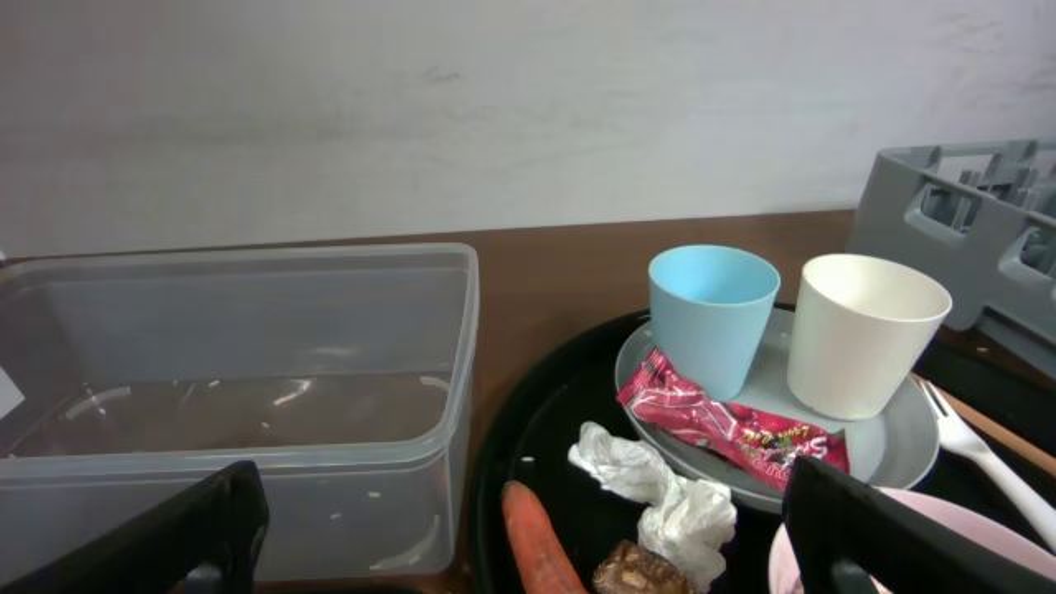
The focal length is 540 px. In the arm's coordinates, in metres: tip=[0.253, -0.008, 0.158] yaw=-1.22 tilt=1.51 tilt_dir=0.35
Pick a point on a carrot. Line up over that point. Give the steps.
Carrot: at (537, 537)
Going straight down, the gripper lands: below the image
Offset right in the image ≈ 0.001 m
Offset up in the image ≈ 0.095 m
Image right, in the arm's axes = (cos(yaw), sin(yaw)) = (cos(-1.22), sin(-1.22)) = (0.344, -0.939)
Image up, in the arm's axes = (-sin(yaw), cos(yaw)) = (0.939, 0.344)
Move = offset right × image right + offset up × image up = 0.001 × (0.344, -0.939) + 0.095 × (0.939, 0.344) = (0.090, 0.032) m
New position = tip + move = (0.253, -0.008) + (0.090, 0.032) = (0.343, 0.024) m
Distance to move = √(0.090² + 0.032²) = 0.096 m
Lined up before the move (within 0.02 m)? 0.096 ≥ 0.02, so no
